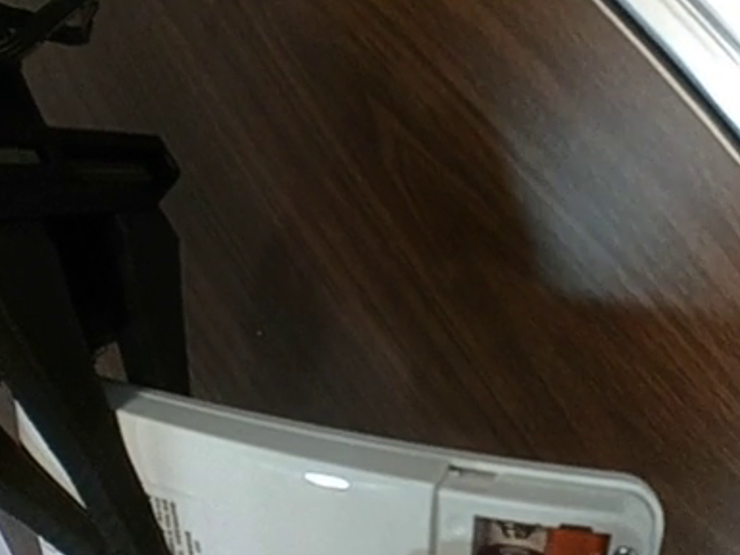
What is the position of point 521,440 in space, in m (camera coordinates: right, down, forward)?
(0.054, 0.059, 0.225)

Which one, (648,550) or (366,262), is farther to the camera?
(366,262)

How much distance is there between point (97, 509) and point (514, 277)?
0.15m

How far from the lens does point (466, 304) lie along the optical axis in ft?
0.75

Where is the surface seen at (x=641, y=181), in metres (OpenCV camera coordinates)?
(0.084, -0.030, 0.187)

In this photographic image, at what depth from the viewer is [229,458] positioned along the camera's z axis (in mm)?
108

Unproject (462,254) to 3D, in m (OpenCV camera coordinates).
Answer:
(0.033, -0.008, 0.226)

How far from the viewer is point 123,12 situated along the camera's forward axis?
0.32m

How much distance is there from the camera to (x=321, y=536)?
4.07 inches

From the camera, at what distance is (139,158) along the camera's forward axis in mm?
162

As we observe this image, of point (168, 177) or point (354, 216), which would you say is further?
point (354, 216)

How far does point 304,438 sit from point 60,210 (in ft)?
0.22

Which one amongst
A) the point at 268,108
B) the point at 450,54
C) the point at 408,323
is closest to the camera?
the point at 450,54

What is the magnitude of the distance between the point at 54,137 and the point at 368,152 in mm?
129

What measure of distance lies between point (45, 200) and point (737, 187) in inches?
7.16

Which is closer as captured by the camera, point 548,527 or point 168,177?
point 548,527

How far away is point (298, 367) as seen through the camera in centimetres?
27.9

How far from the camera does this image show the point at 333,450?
0.10 meters

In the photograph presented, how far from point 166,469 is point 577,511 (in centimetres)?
7.4

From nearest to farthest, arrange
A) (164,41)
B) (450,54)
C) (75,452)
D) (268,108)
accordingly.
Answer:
(75,452) → (450,54) → (268,108) → (164,41)

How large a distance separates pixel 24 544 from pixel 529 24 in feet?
2.03

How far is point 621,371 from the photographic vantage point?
200 mm

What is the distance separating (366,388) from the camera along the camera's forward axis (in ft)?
0.85
